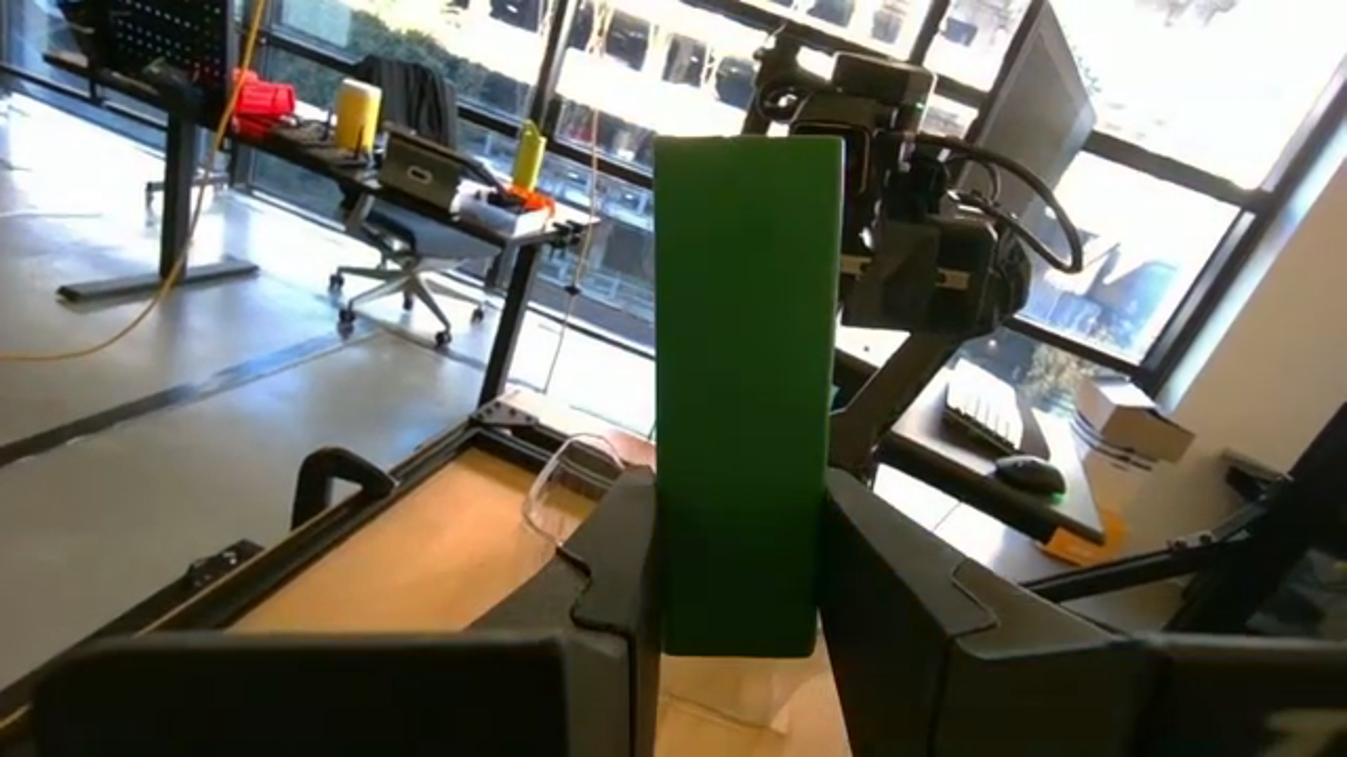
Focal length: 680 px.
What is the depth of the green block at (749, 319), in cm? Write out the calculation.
Actual span ≈ 6.9 cm
Endpoints: (749, 137), (749, 655)
Span in pixels = 655 - 137 = 518 px
Depth = focal length × actual span / span in pixels = 680 × 6.9 / 518 = 9.1 cm
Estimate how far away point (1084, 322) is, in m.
3.272
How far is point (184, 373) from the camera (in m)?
2.173
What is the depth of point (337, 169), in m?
1.948
